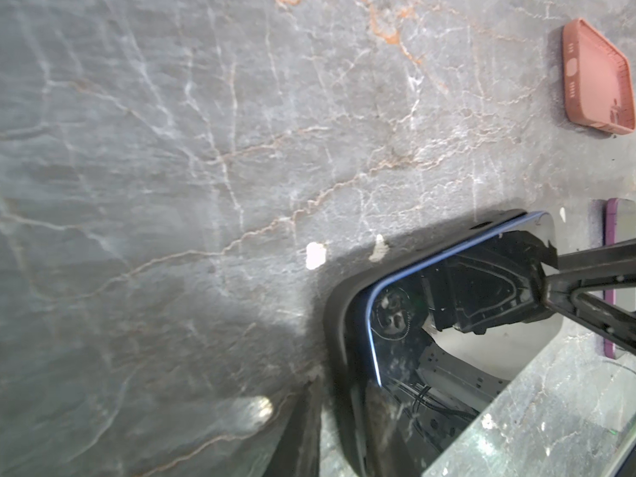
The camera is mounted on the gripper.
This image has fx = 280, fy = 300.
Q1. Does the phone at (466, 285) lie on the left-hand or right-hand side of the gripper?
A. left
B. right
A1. B.

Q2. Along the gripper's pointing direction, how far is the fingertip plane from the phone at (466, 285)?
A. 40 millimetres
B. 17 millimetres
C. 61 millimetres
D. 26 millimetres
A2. A.

